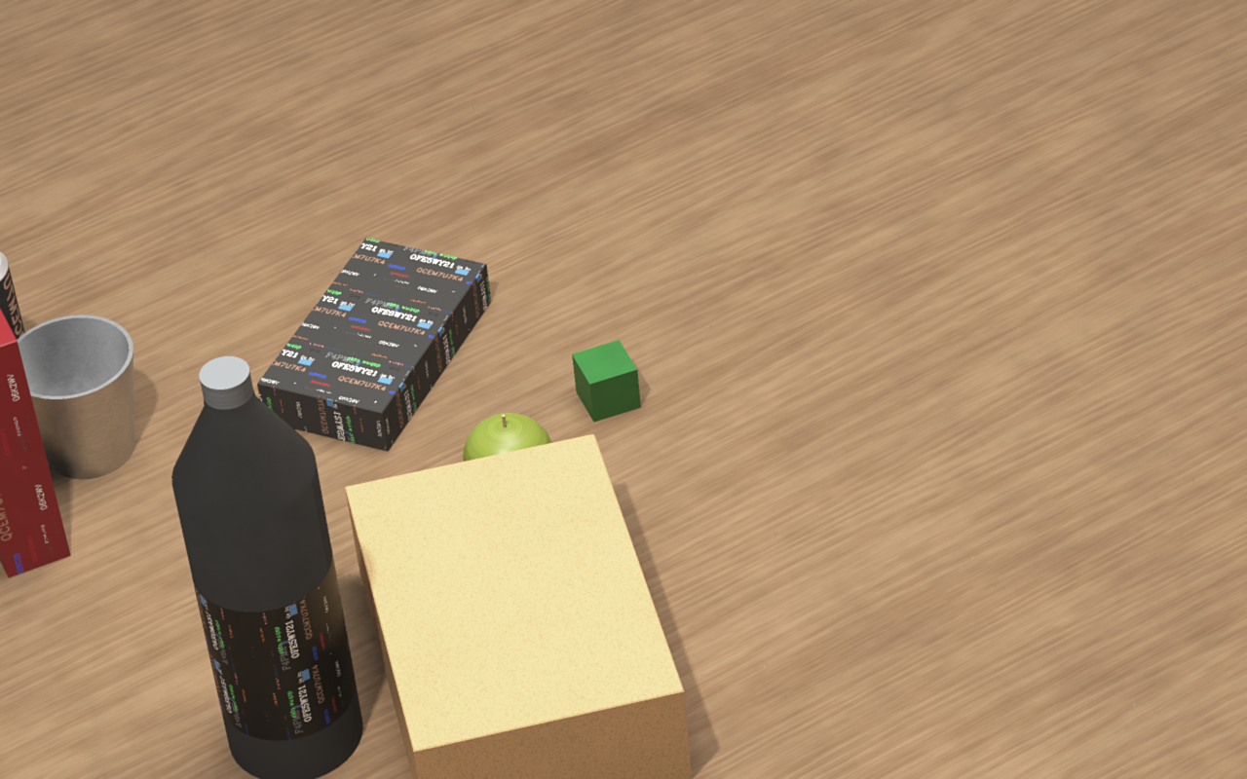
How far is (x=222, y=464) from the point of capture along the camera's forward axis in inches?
80.66

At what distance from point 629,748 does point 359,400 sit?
398mm

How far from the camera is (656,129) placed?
8.876 feet

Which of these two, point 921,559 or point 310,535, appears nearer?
point 310,535

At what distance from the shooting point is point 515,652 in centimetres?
216.7

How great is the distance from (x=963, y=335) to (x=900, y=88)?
30.7 cm

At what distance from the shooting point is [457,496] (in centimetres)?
228.1

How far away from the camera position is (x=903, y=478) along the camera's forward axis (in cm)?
238.1

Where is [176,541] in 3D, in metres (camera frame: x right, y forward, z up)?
(-0.310, 2.387, -0.106)

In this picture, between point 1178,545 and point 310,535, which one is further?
point 1178,545

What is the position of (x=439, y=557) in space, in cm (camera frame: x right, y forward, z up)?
(-11.9, 223.8, -10.9)

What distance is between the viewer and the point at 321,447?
2.451 meters

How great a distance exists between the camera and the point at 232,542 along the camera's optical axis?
6.787 ft

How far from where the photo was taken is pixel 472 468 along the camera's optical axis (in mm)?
2300

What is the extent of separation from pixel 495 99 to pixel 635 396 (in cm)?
39.9

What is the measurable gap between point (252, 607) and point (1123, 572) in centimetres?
59.3

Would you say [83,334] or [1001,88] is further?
[1001,88]
